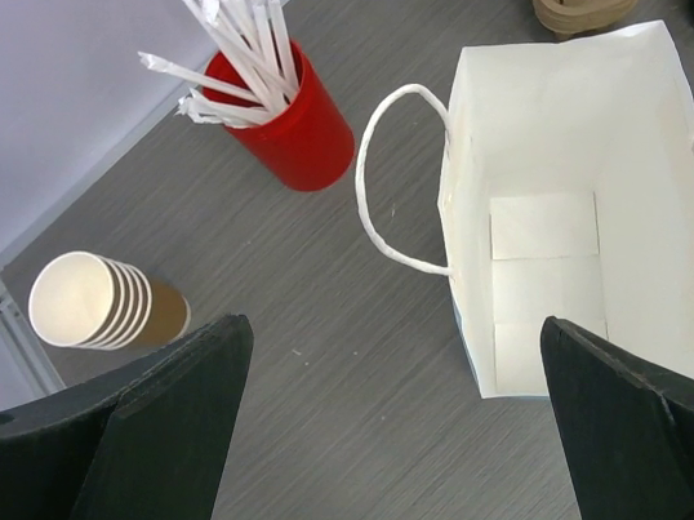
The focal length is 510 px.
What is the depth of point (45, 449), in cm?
6.3
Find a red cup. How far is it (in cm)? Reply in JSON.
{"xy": [306, 143], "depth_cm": 50.8}
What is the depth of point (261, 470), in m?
0.53
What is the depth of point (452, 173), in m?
0.30
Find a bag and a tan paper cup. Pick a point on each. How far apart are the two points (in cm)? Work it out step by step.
Bag: at (581, 201), depth: about 53.3 cm
Tan paper cup: at (76, 301), depth: about 46.5 cm
Offset in the image plane: about 50.0 cm
Depth offset = 53.3 - 46.5 = 6.8 cm
Distance = sqrt(offset in the image plane^2 + depth offset^2) = sqrt(50.0^2 + 6.8^2) = 50.5 cm
